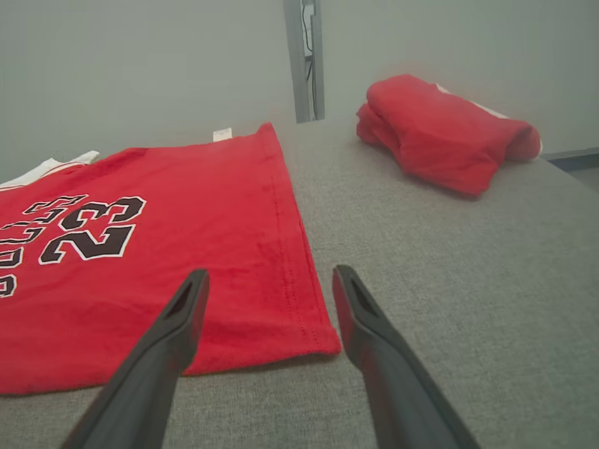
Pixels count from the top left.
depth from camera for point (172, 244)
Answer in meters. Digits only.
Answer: 0.230
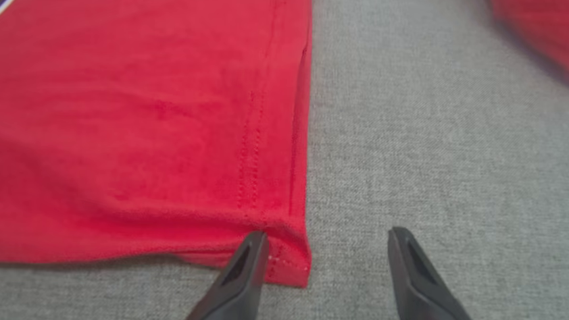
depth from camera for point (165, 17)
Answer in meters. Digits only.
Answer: 0.172
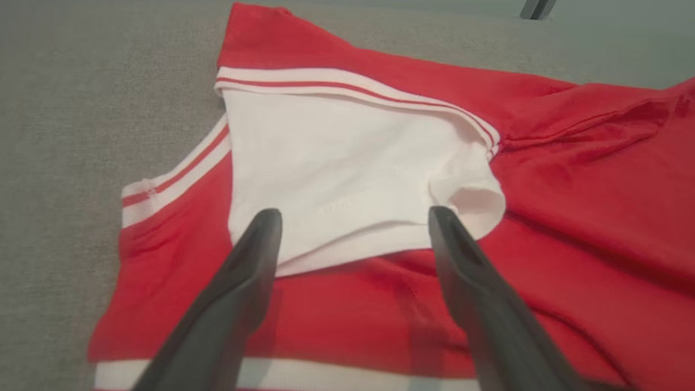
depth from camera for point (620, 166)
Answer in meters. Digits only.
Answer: 0.214
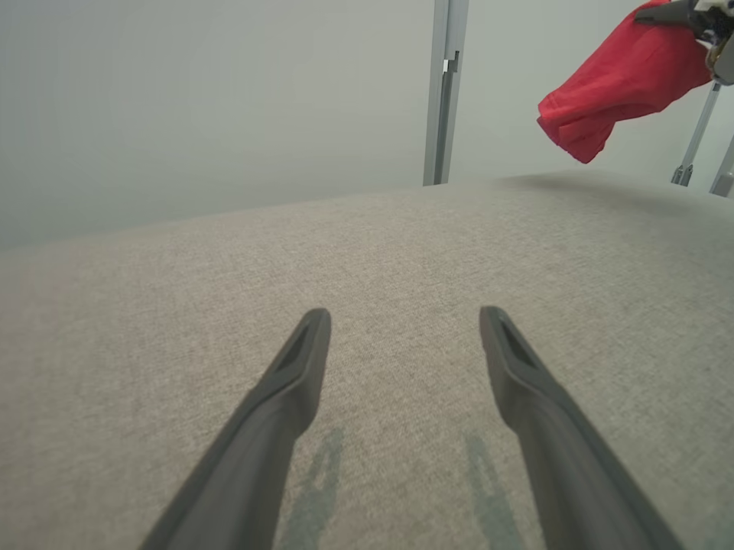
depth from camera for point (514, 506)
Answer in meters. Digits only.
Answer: 0.103
